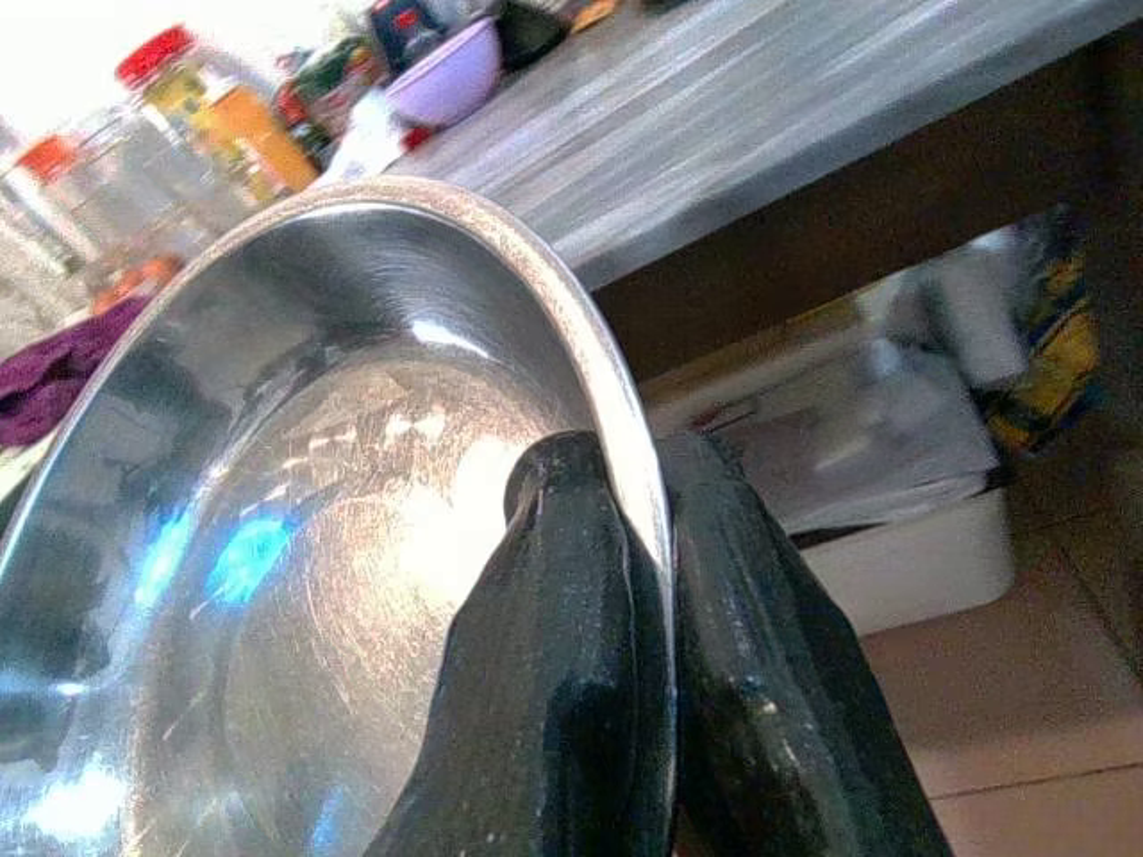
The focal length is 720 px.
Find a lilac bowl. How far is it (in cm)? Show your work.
Location: (454, 79)
Edges: (403, 118), (498, 46)
Apparent span = √((498 − 403)² + (118 − 46)²) = 119 px
Real span ≈ 12.3 cm
Depth = focal length × real span ÷ apparent span = 720 × 12.3 ÷ 119 = 74.4 cm
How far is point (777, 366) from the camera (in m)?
0.880
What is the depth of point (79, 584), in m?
0.162
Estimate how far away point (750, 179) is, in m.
0.275
